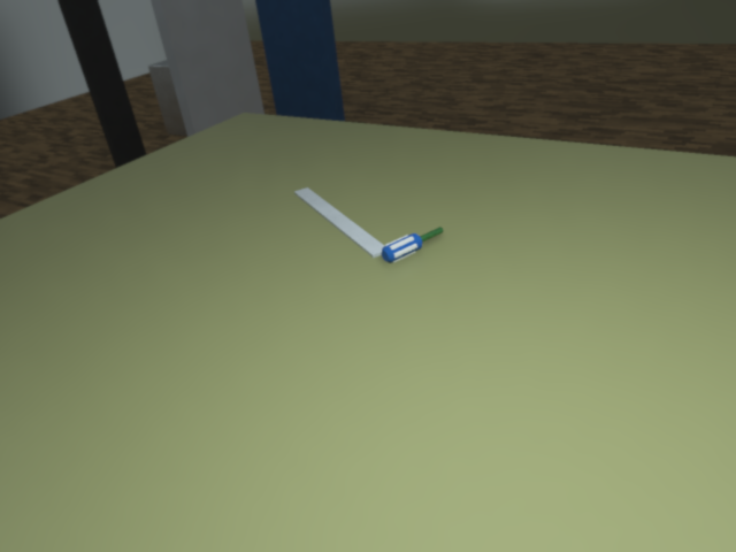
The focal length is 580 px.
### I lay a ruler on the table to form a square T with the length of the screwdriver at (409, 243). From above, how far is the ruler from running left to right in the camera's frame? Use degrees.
approx. 57°

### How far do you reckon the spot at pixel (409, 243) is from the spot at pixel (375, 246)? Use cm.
approx. 4 centimetres

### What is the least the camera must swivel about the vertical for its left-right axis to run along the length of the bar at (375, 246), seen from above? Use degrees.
approx. 61°

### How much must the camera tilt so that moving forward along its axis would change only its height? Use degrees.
approx. 58°

